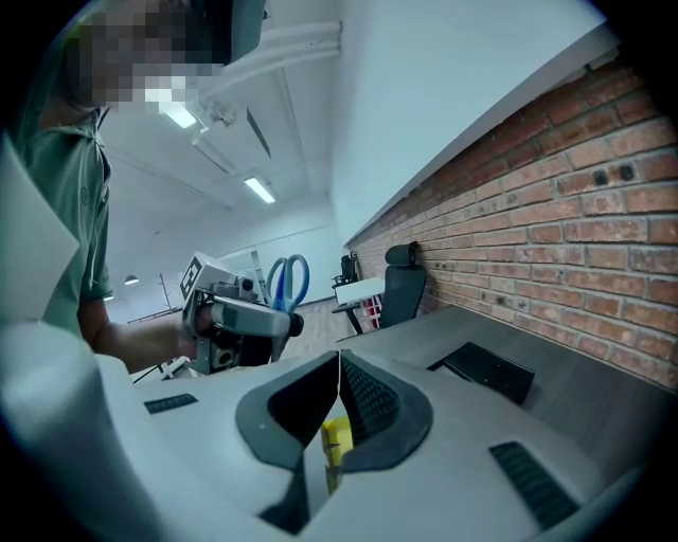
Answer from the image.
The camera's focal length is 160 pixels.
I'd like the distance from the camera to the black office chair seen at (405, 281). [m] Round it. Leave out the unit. 1.0
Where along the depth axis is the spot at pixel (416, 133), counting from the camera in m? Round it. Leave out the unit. 0.5
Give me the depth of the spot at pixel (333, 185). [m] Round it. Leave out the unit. 2.7
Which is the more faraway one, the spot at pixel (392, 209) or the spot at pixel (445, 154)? spot at pixel (392, 209)
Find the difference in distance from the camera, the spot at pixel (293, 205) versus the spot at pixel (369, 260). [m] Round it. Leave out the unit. 1.5
